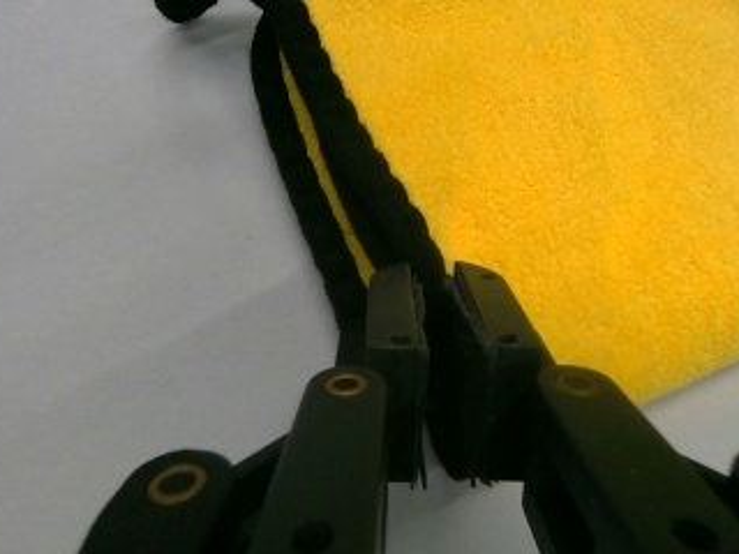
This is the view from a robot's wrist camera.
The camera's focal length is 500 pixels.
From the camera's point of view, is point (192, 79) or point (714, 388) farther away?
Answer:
point (192, 79)
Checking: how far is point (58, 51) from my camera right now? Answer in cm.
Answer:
18.0 cm
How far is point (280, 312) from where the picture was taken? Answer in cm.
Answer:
14.4 cm
